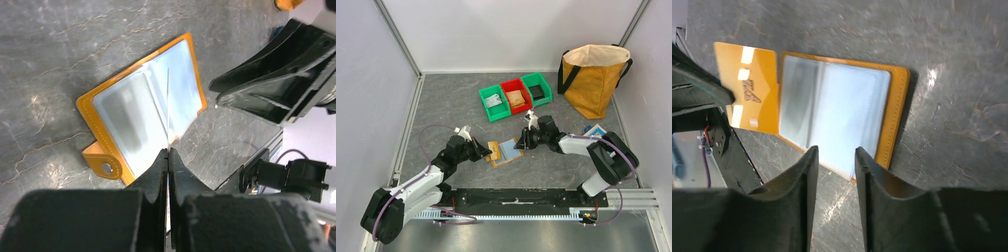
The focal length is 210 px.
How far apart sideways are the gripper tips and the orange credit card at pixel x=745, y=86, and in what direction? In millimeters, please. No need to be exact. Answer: left 82 mm
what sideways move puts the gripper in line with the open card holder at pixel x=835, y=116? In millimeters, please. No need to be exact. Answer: left 1 mm
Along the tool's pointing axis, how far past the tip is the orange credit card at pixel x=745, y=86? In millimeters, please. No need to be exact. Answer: roughly 67 mm
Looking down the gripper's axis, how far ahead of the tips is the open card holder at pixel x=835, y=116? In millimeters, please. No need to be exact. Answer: roughly 45 mm
